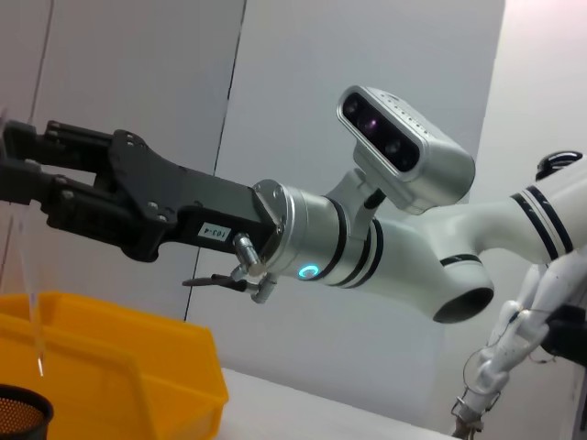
As far as I can tell, the point at (228,424) is six hundred forty-five millimetres from the camera.
The camera sees the point at (580,387) at a depth of one thousand eight hundred seventy millimetres.
Along the camera's viewing axis, the point at (133,31) is six hundred sixty-two millimetres out.
The camera is separated from the point at (481,116) by eight hundred fourteen millimetres.
Measured from the camera, the point at (254,321) is eight hundred eighty-seven millimetres away.
